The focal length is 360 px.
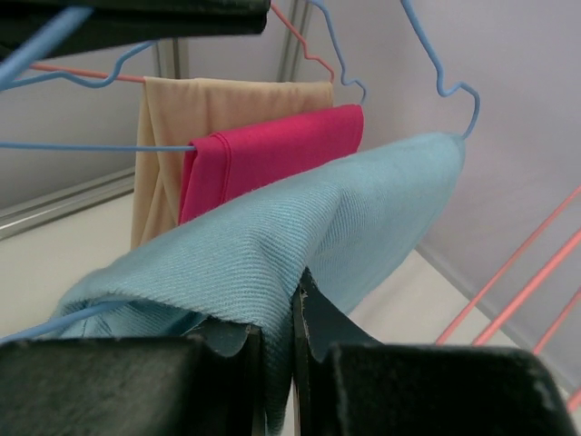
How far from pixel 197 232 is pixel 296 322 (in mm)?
44

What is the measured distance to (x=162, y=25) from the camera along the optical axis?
3.73 inches

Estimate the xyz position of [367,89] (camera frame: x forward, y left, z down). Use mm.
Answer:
(652, -141, -242)

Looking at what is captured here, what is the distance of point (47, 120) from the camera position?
518 mm

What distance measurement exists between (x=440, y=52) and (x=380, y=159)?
449mm

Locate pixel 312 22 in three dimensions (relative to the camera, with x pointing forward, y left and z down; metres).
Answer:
(0.684, -0.043, -0.385)

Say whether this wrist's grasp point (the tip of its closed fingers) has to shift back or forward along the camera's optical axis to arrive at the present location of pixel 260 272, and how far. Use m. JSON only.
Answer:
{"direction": "back", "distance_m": 0.050}

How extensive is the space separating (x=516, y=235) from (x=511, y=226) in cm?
1.6

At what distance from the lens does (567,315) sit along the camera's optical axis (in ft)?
1.77

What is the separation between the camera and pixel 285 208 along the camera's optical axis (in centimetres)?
12.0

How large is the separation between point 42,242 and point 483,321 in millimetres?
723

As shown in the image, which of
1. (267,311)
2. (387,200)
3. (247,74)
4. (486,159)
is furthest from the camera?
(247,74)

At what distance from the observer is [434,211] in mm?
208

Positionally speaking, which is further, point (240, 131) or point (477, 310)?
point (477, 310)

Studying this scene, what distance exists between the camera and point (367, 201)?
0.15m

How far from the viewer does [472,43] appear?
486 mm

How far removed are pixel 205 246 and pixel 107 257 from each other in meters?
0.51

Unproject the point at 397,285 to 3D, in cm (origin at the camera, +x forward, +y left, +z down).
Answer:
(61.4, -18.4, 11.2)

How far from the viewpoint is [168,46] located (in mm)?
498

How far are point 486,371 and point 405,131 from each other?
64.9 cm

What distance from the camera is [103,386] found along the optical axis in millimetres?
32

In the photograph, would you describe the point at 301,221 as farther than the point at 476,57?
No

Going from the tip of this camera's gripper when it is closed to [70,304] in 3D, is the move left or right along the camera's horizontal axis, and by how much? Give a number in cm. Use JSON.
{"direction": "left", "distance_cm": 6.6}

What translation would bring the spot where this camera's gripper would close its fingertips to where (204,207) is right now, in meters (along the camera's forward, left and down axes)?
(0.189, 0.078, -0.033)

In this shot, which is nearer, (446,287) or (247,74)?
(446,287)

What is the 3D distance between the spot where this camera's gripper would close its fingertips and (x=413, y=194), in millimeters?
81

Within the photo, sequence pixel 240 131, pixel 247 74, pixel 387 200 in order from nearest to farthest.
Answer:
pixel 387 200, pixel 240 131, pixel 247 74
